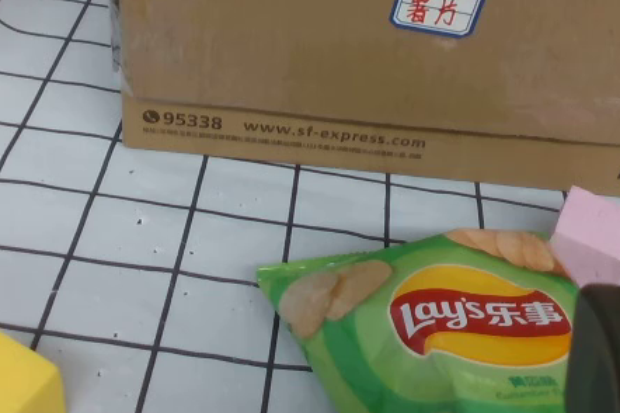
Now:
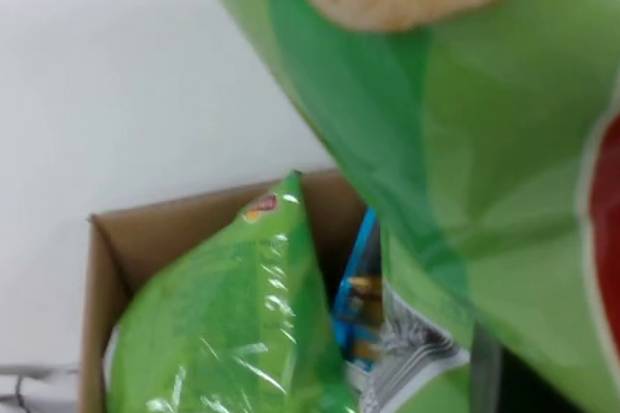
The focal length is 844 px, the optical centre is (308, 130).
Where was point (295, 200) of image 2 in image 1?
out of view
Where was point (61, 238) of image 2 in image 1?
out of view
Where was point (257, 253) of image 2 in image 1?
out of view
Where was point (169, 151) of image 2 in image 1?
out of view
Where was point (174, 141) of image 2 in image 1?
out of view
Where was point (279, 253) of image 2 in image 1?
out of view
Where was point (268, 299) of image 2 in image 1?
out of view
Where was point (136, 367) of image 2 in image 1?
out of view
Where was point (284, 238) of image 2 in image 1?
out of view
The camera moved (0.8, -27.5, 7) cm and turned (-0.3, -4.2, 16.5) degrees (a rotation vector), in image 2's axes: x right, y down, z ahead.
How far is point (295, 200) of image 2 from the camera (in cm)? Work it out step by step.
Match in image 1: out of view, so can't triangulate
Estimated depth ≈ 39.9 cm
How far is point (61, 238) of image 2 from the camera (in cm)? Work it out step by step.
Match in image 1: out of view, so can't triangulate
Estimated depth ≈ 50.3 cm
